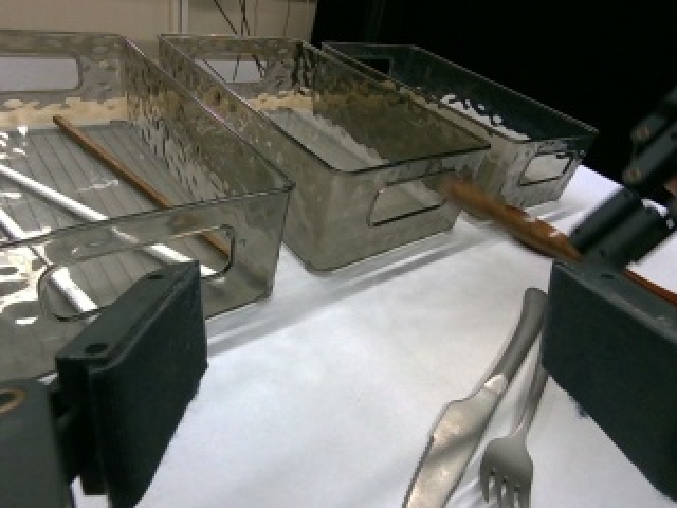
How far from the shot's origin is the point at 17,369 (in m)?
0.191

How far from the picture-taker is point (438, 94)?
0.564 meters

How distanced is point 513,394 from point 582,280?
183mm

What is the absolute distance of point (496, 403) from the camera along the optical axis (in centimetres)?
24.6

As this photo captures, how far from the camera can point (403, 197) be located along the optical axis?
33.3 centimetres

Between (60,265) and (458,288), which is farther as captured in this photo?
(458,288)

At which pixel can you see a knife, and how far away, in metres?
[466,422], 0.232 metres

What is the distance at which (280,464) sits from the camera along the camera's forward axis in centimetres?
19.5

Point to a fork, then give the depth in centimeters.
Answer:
(513, 449), 22.3 centimeters

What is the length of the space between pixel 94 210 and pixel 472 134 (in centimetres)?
27.6

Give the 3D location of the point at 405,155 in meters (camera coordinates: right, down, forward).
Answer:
(0.060, -0.089, 0.416)

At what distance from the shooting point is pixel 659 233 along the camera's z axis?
0.686 feet

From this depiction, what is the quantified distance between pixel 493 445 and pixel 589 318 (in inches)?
6.23

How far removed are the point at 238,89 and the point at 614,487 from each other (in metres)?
0.452

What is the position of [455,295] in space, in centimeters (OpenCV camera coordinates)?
(8.1, 2.8, 31.5)

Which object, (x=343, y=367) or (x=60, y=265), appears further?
(x=343, y=367)

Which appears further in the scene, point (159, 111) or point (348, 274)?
point (159, 111)

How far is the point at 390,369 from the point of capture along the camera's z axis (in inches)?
9.87

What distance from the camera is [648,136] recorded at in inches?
8.73

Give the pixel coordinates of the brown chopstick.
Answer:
(513, 225)
